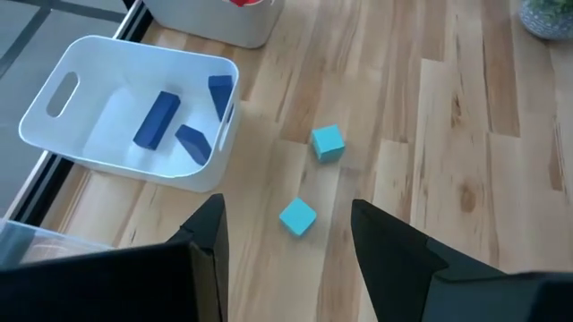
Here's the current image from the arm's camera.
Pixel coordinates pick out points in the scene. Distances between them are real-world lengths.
### What's the straight distance from the point at [409, 238] over to the point at [240, 107]?
335 mm

### What's the straight distance from the point at [536, 107] over to the point at [351, 250]?
327 mm

### What's the straight distance from the point at [466, 181] over to the point at [209, 62]?
333 mm

